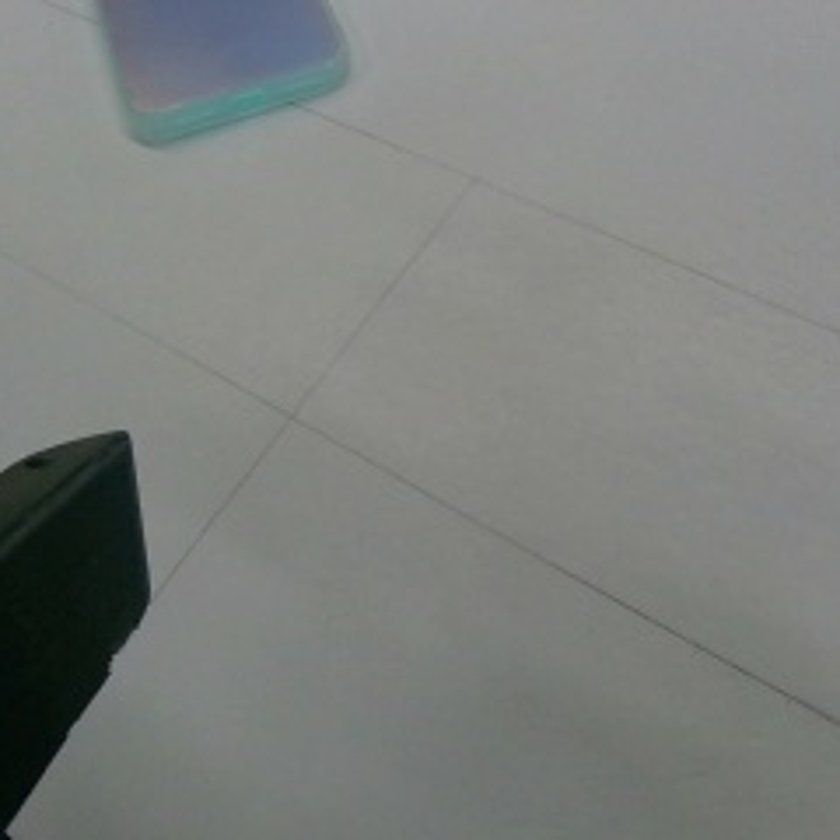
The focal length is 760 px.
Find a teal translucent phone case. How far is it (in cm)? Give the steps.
Pixel: (218, 61)
Opposite edges: (117, 71), (344, 71)
Apparent size = 344 - 117 = 227 px
Real size ≈ 7.8 cm
Depth = focal length * real size / apparent size = 760 * 7.8 / 227 = 26.1 cm
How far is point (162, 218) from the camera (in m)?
0.23
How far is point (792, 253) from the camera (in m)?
0.21
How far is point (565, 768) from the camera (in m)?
0.16
